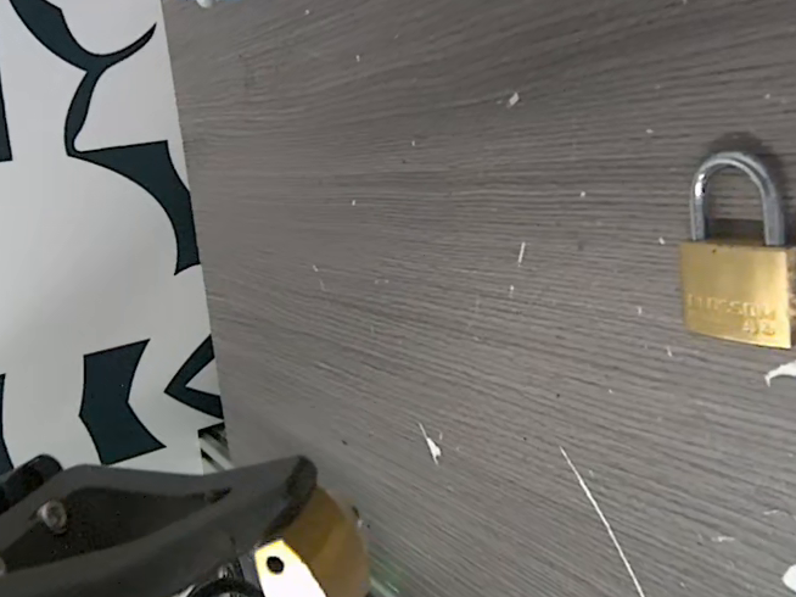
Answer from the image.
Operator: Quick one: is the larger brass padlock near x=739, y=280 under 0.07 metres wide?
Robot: yes
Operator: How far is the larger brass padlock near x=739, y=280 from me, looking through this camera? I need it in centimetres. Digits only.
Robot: 23.5
